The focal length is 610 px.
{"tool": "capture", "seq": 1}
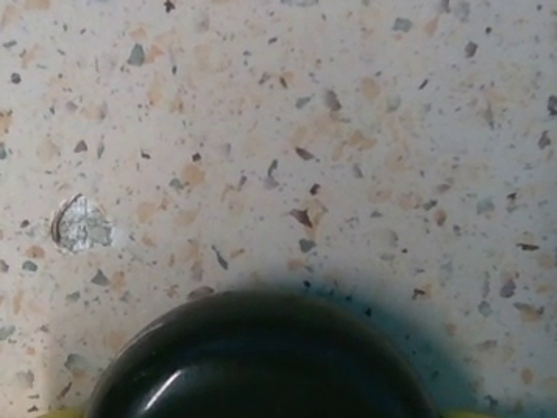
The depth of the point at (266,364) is 7.3 centimetres.
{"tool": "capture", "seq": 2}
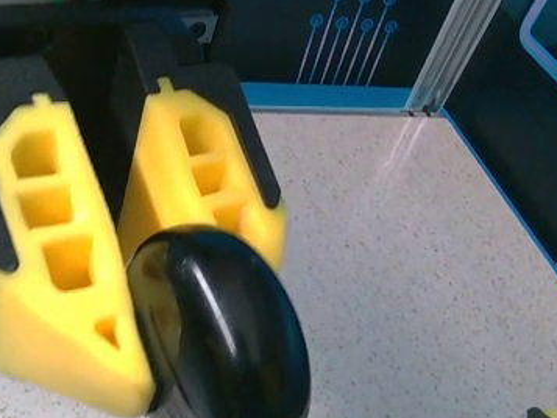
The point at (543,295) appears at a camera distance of 67.6 centimetres.
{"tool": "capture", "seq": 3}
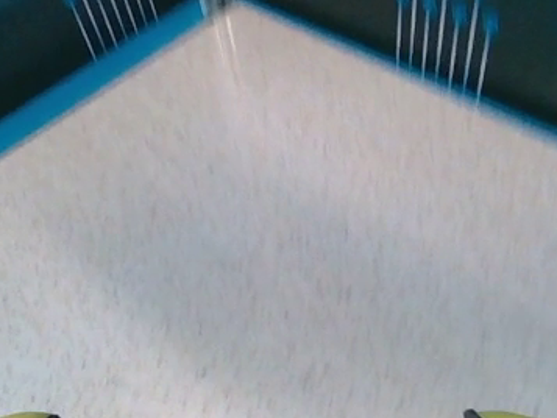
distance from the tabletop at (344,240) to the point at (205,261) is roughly 13.2 centimetres
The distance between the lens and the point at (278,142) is 67.5 centimetres.
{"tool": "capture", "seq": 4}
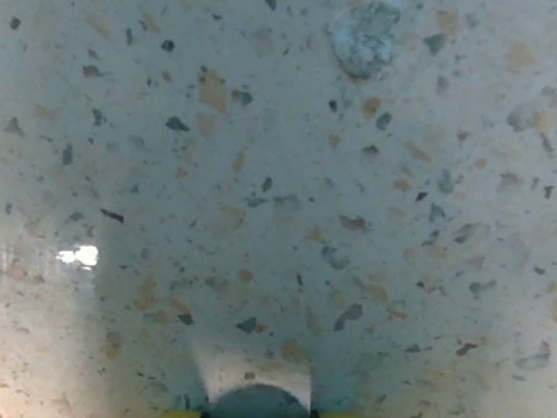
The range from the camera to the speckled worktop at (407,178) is 7.7 centimetres.
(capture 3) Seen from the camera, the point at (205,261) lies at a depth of 57.9 centimetres.
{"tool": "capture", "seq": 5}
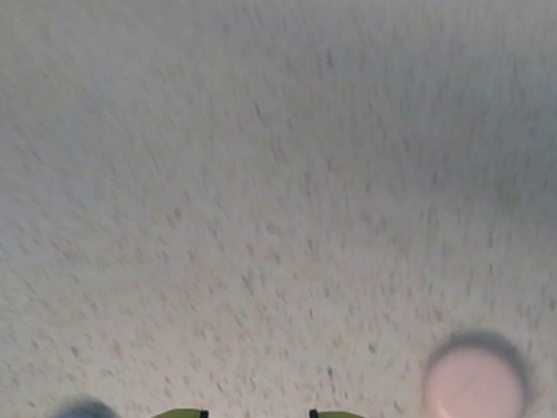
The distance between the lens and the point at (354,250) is 35.9 centimetres.
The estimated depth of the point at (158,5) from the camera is 45.0 centimetres.
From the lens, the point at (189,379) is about 34.9 centimetres away.
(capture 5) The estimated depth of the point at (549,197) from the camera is 35.1 centimetres.
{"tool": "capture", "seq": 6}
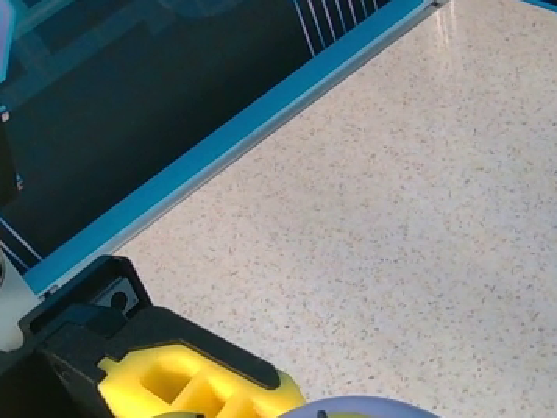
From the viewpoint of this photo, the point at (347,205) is 62.2 centimetres away.
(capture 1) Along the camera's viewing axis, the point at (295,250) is 8.9 centimetres out.
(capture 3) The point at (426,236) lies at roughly 56.8 centimetres from the camera.
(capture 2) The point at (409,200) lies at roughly 73.1 centimetres from the camera.
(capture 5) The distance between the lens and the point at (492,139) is 36.8 centimetres.
